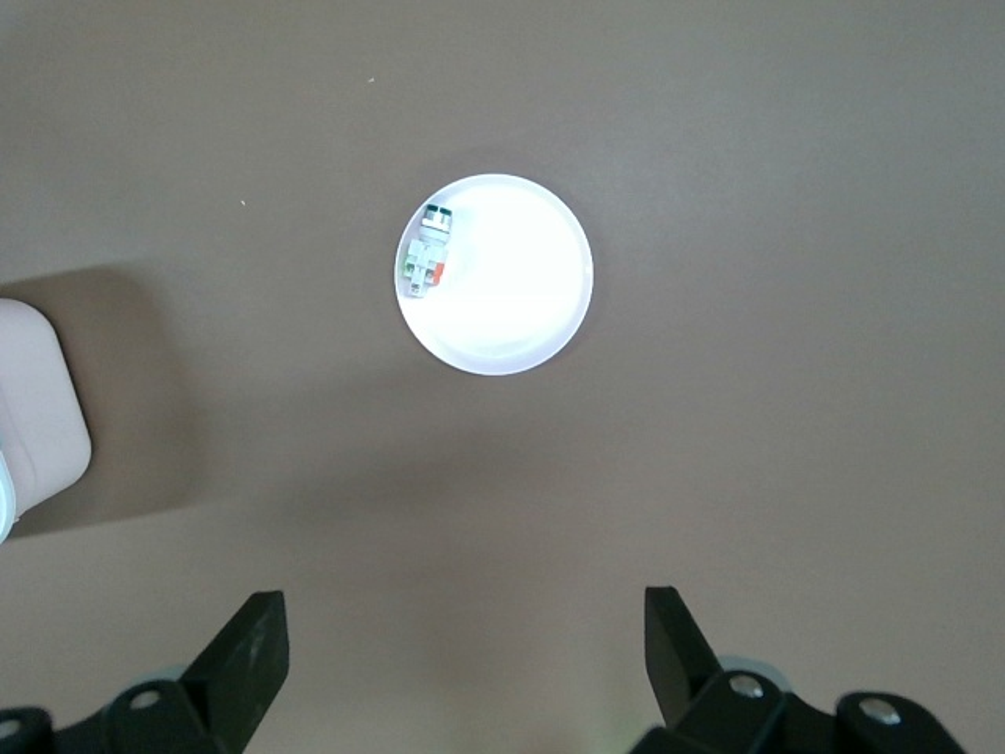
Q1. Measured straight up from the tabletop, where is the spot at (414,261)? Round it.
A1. About 4 centimeters.

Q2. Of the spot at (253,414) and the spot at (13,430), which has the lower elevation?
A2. The spot at (253,414).

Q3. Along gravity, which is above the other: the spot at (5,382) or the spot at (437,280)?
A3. The spot at (5,382).

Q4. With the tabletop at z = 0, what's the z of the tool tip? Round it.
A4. About 44 centimeters.

